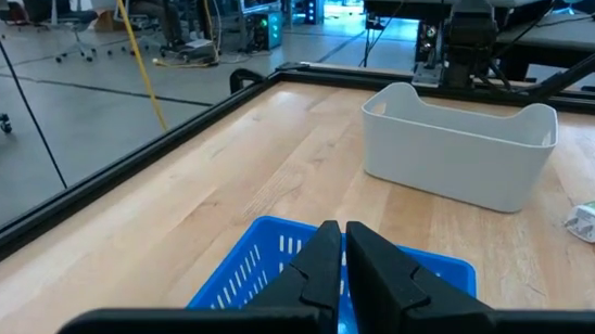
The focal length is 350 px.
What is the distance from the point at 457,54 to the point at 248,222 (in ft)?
1.72

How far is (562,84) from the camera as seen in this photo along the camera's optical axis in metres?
0.63

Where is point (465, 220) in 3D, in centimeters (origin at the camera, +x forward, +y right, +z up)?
(35.8, 17.4, -5.6)

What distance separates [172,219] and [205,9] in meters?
3.82

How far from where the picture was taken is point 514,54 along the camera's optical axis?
922 millimetres

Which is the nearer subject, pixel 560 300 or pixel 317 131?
pixel 560 300

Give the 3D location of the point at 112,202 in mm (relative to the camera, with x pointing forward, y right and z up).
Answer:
(403, -210, -40)

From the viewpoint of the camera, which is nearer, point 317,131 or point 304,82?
point 317,131

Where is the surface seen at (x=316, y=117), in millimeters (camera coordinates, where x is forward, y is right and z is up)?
(609, 33, 85)

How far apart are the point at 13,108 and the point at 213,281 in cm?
367.1

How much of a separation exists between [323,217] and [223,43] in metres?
4.17

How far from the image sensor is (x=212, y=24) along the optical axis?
3.86 m

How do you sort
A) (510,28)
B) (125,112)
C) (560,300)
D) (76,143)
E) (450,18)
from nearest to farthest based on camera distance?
(560,300)
(450,18)
(510,28)
(76,143)
(125,112)

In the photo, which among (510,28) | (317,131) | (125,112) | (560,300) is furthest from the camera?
(125,112)

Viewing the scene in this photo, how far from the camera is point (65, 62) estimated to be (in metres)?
4.16

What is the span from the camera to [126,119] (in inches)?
105.18

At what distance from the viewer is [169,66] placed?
386.0cm

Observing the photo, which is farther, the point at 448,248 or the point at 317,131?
the point at 317,131

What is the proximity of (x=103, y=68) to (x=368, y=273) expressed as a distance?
4593 mm

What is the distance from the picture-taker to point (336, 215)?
1.222 feet

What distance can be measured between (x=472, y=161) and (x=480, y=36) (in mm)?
357

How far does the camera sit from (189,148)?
1.699ft

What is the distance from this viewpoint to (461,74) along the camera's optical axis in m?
0.66
